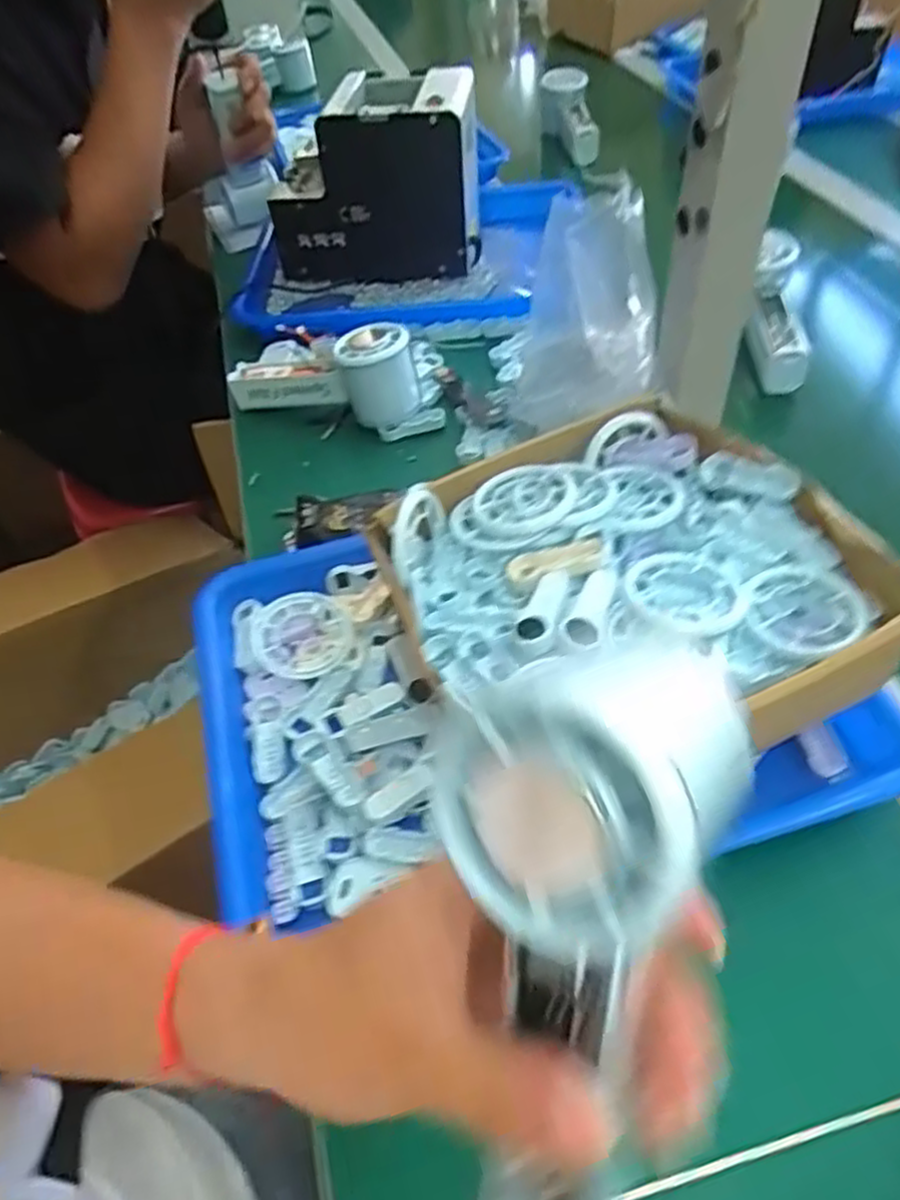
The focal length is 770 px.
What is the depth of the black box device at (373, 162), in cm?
73.6
